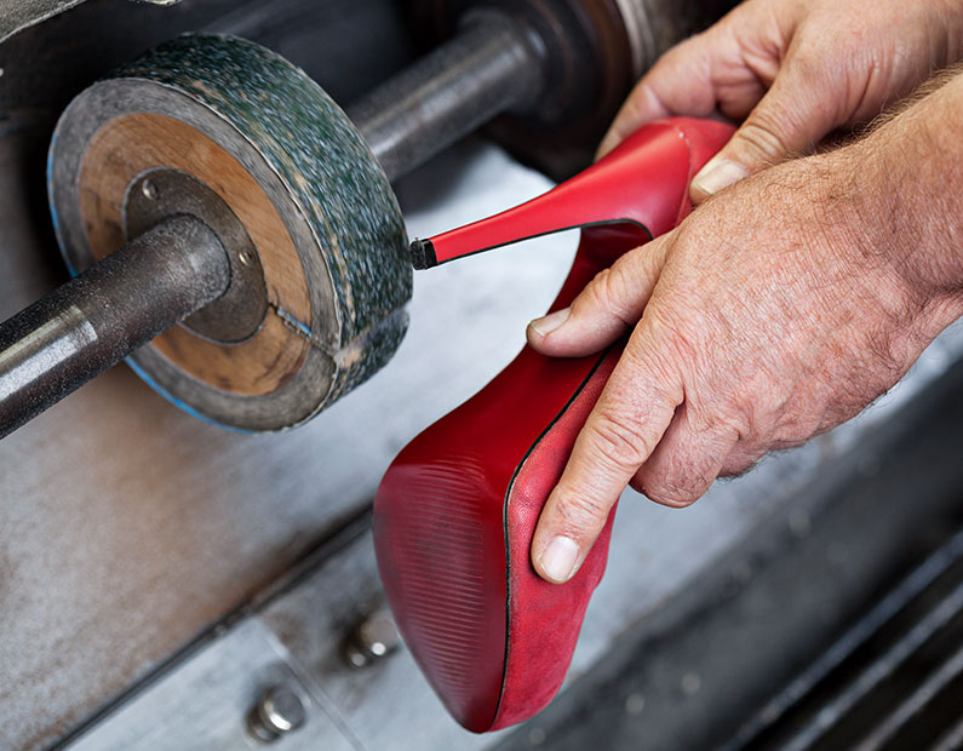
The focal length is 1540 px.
Query: Out of the grinding wheel and the metal shaft at pixel <450, 91>, which is closer in?
Result: The grinding wheel.
Query: Can you estimate how wide the metal shaft at pixel <450, 91> actually is? A rough figure will do.
Result: About 4 cm.
Query: Can you tell me which is farther away, the bolt at pixel <277, 714> or the red high heel shoe?
Result: The bolt is the more distant one.
Query: Measured side to side, is the red high heel shoe larger than 10 cm? (yes/no)
Result: No.
